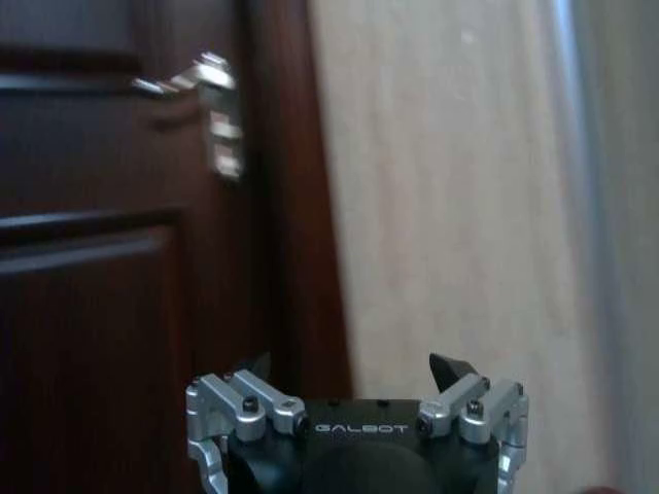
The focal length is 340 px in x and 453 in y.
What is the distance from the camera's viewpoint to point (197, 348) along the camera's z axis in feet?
1.631

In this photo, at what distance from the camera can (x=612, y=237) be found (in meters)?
0.626

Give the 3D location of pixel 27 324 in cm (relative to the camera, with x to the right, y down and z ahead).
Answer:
(-38.7, 7.0, 42.8)

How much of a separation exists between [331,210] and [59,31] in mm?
410

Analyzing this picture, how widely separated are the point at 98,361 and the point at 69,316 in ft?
0.189

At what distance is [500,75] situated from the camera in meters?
0.616

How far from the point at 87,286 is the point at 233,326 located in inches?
7.74

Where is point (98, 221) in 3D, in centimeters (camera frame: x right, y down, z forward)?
(-32.0, -3.1, 46.1)

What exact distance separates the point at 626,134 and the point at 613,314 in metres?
0.329

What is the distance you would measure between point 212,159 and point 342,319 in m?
0.272

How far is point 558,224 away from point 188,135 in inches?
26.60

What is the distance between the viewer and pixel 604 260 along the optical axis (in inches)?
24.50

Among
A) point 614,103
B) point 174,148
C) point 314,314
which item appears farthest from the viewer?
point 614,103

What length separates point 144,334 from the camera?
1.556 feet

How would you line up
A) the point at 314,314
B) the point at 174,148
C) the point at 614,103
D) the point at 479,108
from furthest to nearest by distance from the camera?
the point at 614,103 → the point at 479,108 → the point at 174,148 → the point at 314,314

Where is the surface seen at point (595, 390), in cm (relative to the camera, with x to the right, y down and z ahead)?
(50.3, 19.8, 63.3)

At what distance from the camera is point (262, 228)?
0.535 m

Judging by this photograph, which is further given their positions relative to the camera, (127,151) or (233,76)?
(233,76)

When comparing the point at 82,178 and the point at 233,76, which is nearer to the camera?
the point at 82,178

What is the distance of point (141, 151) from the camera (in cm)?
48.4

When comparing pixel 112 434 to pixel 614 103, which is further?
pixel 614 103

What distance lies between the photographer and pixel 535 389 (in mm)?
593

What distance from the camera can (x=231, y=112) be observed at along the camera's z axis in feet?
1.726
